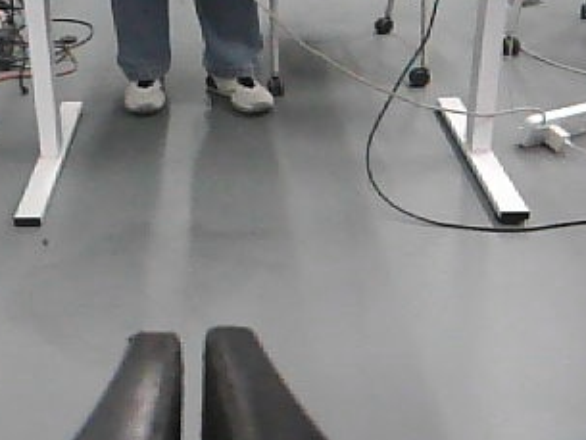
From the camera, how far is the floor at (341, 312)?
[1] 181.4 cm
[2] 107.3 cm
1
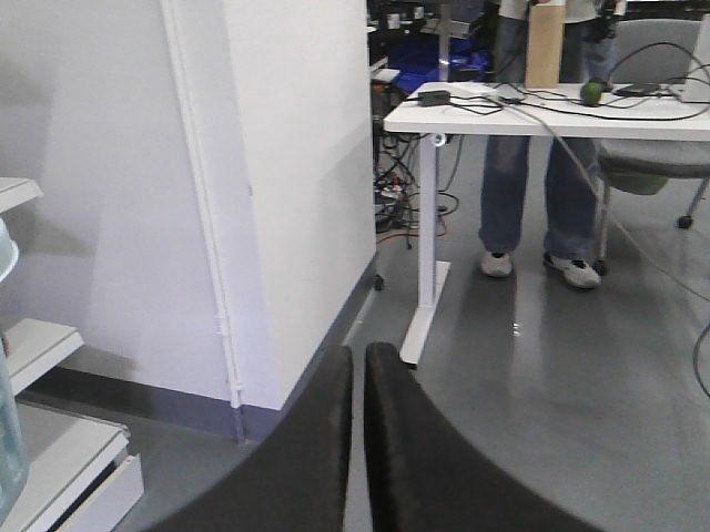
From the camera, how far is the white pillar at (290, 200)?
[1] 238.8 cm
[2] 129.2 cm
2
